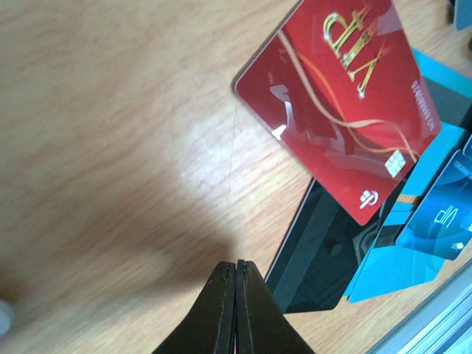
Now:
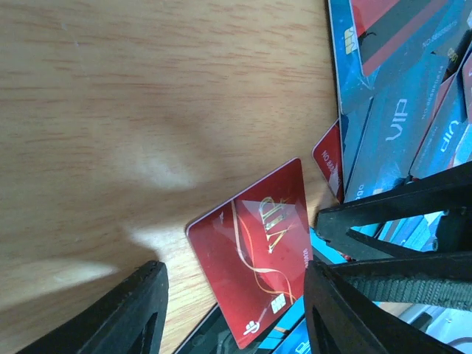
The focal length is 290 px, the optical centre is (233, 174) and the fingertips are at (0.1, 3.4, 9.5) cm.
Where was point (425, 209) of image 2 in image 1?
out of view
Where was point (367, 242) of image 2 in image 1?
out of view
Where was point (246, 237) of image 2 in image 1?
[320, 82]
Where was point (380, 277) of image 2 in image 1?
out of view
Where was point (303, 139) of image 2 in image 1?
out of view
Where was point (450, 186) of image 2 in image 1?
out of view
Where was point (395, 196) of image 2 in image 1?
out of view
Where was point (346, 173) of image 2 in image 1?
out of view
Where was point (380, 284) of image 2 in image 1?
out of view
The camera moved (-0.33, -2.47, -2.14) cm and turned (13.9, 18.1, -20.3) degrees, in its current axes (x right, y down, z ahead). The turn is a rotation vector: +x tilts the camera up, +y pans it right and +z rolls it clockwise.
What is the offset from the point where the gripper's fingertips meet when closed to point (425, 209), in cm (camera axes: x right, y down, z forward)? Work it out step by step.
In image 1: out of view, so can't triangulate
Depth ≈ 12.2 cm
Right of the camera = (x - centre x) × depth / focal length = (425 - 233) × 12.2 / 290 = 8.1 cm
Down from the camera = (y - centre y) × depth / focal length = (209 - 174) × 12.2 / 290 = 1.5 cm
From the fingertips = (right, down, depth) - fingertips = (8.1, 1.5, 12.2) - (0.1, 3.4, 9.5) = (8.0, -1.9, 2.7) cm
Between the fingers? no
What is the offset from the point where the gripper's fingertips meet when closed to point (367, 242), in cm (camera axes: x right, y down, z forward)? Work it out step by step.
In image 1: out of view, so can't triangulate
Depth ≈ 13.8 cm
Right of the camera = (x - centre x) × depth / focal length = (367 - 233) × 13.8 / 290 = 6.4 cm
Down from the camera = (y - centre y) × depth / focal length = (242 - 174) × 13.8 / 290 = 3.2 cm
From the fingertips = (right, down, depth) - fingertips = (6.4, 3.2, 13.8) - (0.1, 3.4, 9.5) = (6.3, -0.2, 4.3) cm
Between the fingers? no
